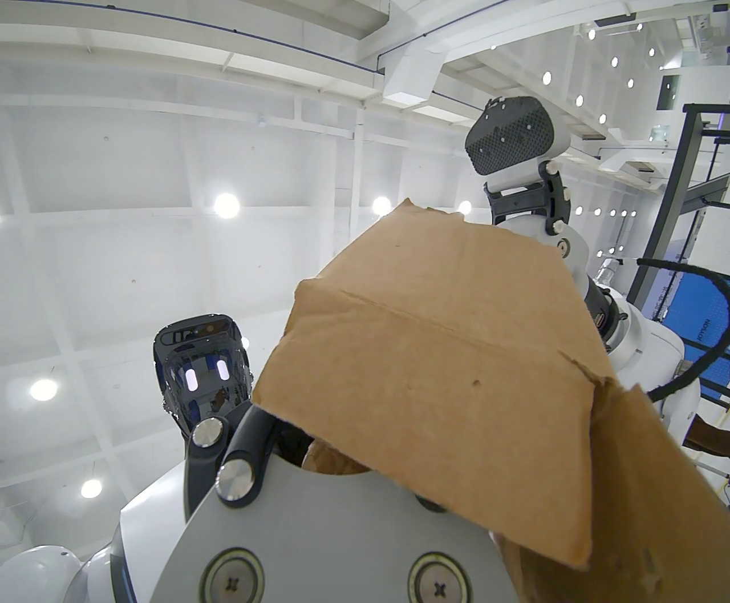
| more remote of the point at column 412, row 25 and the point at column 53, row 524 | the point at column 53, row 524 |
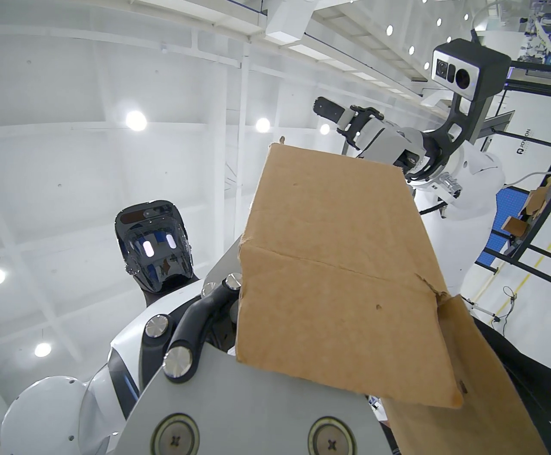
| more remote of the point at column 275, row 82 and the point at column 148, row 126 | the point at column 275, row 82 |
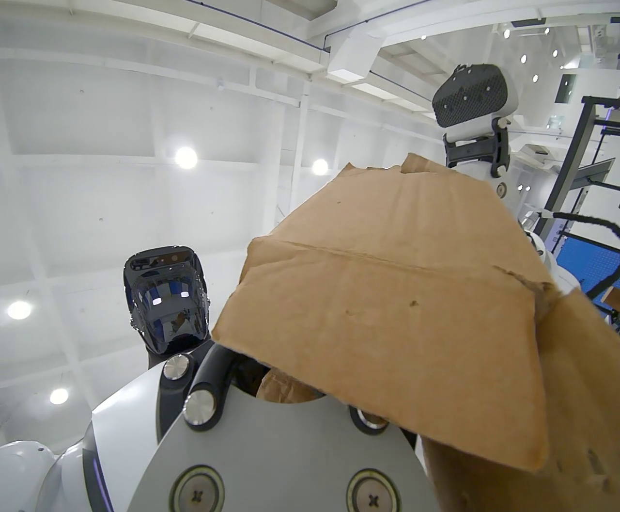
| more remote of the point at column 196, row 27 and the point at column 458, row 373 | the point at column 196, row 27 |
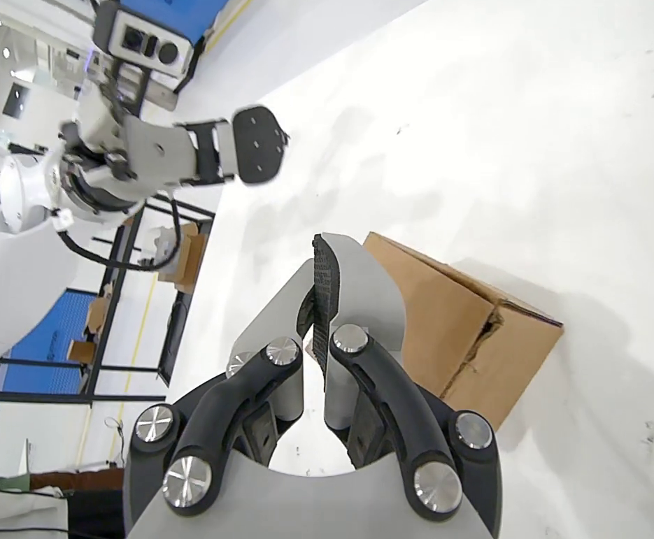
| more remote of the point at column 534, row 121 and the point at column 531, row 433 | the point at column 534, row 121 |
